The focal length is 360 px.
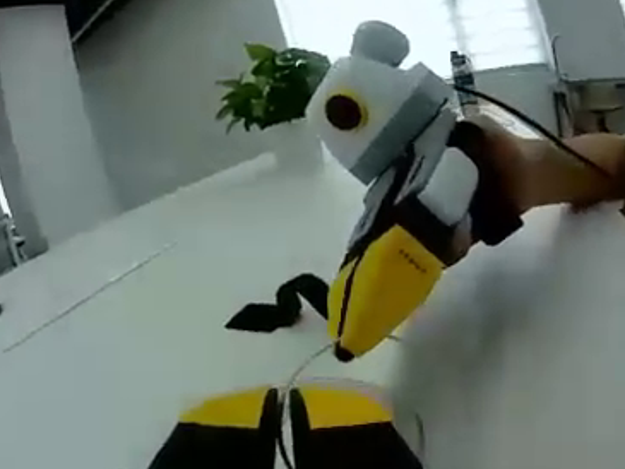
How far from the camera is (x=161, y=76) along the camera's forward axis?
2.774 m

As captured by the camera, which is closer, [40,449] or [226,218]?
[40,449]

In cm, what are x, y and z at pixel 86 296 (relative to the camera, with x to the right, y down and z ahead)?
(-28.1, 8.2, 38.6)

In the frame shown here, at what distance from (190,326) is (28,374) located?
168 millimetres

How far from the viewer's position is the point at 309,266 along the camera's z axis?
1.084 ft

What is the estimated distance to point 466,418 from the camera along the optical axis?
0.132 metres

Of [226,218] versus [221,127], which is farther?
[221,127]

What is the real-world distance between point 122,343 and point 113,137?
12.138 feet

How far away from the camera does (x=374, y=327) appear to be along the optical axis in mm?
128

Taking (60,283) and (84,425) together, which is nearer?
(84,425)

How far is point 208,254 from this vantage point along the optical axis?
434 mm

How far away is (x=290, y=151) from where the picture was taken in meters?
0.918

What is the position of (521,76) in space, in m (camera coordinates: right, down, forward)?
(1.384, -0.995, 1.905)

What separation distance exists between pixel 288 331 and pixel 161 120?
10.523ft

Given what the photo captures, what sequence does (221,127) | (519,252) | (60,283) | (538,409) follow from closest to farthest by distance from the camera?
1. (538,409)
2. (519,252)
3. (60,283)
4. (221,127)

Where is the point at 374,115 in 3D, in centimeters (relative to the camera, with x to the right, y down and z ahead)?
(3.3, -6.1, 18.0)

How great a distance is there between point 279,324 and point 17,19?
10.280 ft

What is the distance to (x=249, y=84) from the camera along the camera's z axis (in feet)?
2.985

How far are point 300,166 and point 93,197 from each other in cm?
223.1

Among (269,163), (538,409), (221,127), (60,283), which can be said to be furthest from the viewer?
(221,127)

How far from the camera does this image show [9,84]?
5.700 ft

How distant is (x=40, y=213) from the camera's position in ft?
6.601

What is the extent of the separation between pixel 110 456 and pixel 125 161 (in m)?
3.731
